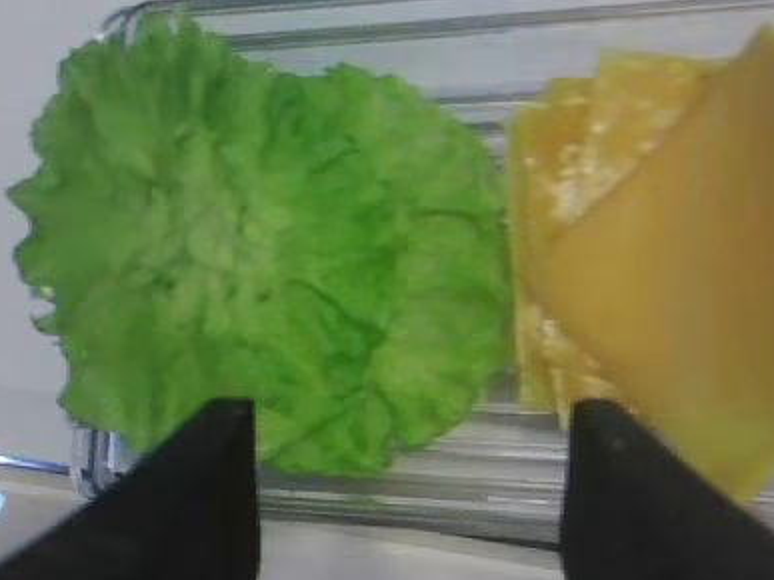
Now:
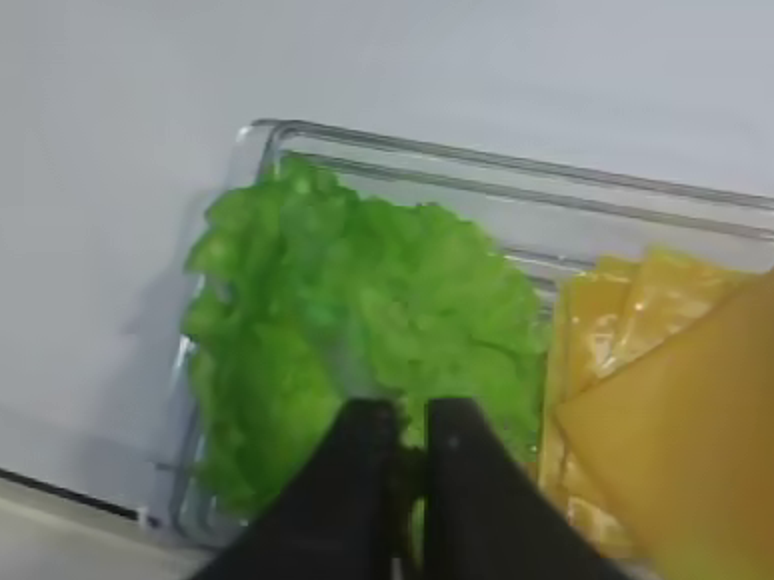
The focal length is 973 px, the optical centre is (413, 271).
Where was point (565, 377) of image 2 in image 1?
[529, 231]
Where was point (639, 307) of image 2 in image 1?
[600, 129]
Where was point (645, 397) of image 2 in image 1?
[622, 235]
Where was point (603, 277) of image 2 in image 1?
[555, 104]
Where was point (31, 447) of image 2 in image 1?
[7, 419]
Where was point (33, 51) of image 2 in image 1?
out of view
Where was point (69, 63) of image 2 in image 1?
out of view
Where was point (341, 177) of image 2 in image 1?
[234, 57]
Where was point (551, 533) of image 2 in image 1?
on the gripper
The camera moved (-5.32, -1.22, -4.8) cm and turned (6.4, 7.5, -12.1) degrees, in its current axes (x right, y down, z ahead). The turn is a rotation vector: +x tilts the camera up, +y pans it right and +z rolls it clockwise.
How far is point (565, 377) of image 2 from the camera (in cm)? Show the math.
Match in image 1: (529, 231)
Lens distortion: small
With the camera's turn undone = (529, 231) rotated by (-6.4, -7.5, 12.1) degrees = (396, 351)
Parallax in x = 396 - 565 = -169 px
Pixels from centre = 396 - 413 = -17 px
Depth = (focal length * move right - pixels from centre * move ahead) / parallax = (973 * (-5.32) - (-17) * (-4.8)) / (-169) = (-5176.36 - 81.6) / (-169) = -5257.96 / (-169) = 31.1 cm
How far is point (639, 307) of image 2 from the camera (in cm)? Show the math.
Match in image 1: (600, 129)
Lens distortion: small
With the camera's turn undone = (600, 129) rotated by (-6.4, -7.5, 12.1) degrees = (484, 267)
Parallax in x = 484 - 639 = -155 px
Pixels from centre = 484 - 413 = 71 px
Depth = (focal length * move right - pixels from centre * move ahead) / parallax = (973 * (-5.32) - 71 * (-4.8)) / (-155) = (-5176.36 - (-340.8)) / (-155) = -4835.56 / (-155) = 31.2 cm
